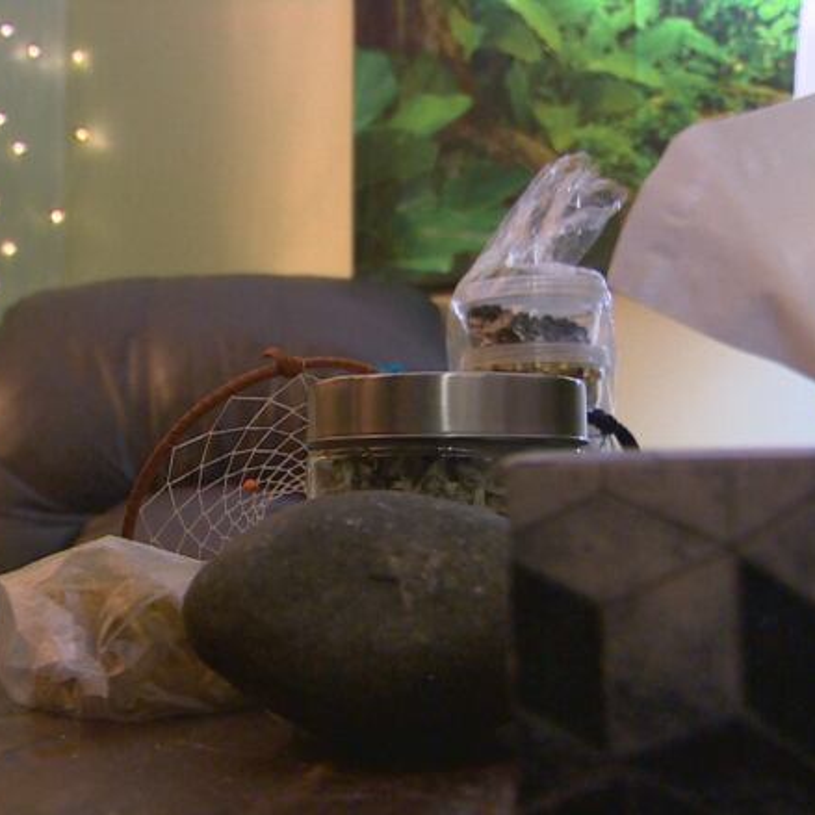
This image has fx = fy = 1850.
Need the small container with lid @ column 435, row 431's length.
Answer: 4.2 in
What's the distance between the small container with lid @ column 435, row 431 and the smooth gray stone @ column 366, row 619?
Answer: 4.3 in
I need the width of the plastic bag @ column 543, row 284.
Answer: 2.9 in
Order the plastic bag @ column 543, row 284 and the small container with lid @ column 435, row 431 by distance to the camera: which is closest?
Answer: The small container with lid
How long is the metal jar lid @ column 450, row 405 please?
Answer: 4.1 in
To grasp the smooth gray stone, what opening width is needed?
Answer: 4.3 in
